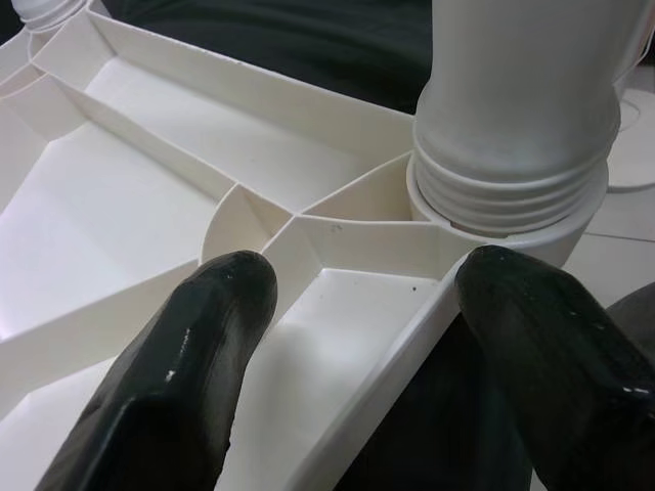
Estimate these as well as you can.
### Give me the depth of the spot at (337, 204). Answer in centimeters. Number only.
15.4

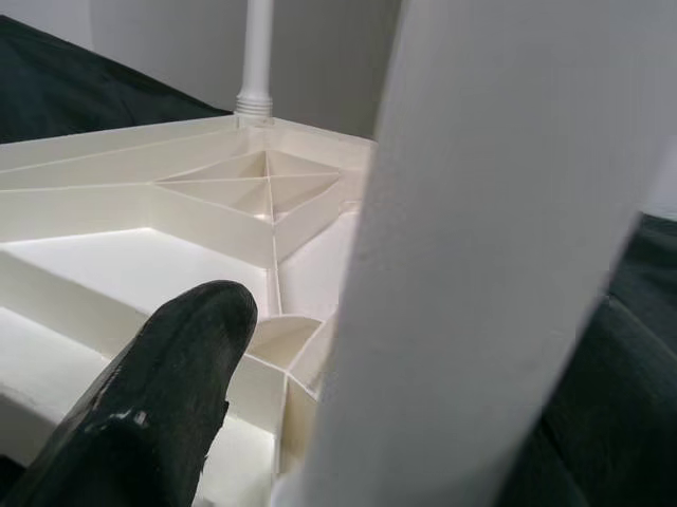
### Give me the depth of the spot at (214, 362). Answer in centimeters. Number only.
7.9

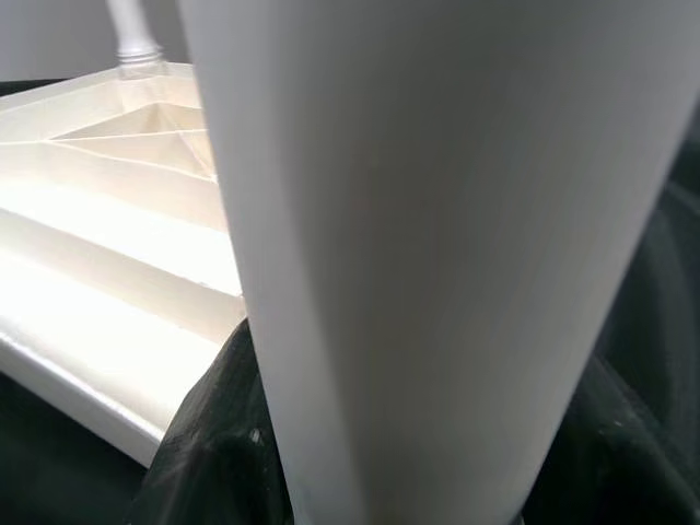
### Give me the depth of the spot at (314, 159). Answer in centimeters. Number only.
4.8

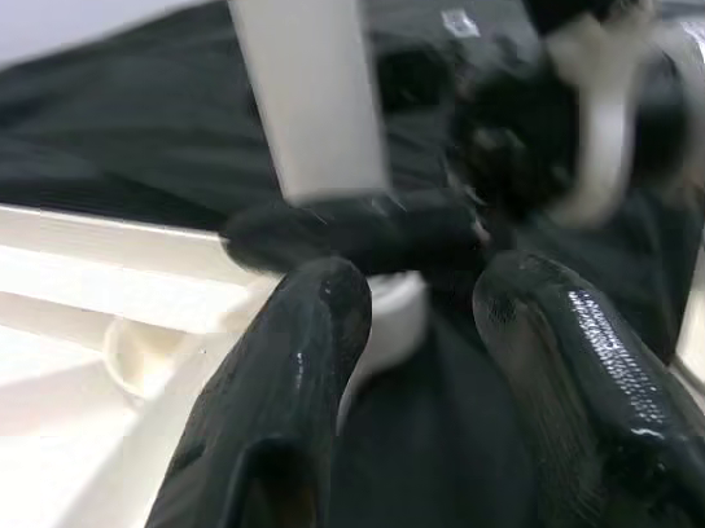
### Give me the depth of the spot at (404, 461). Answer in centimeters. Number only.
17.7

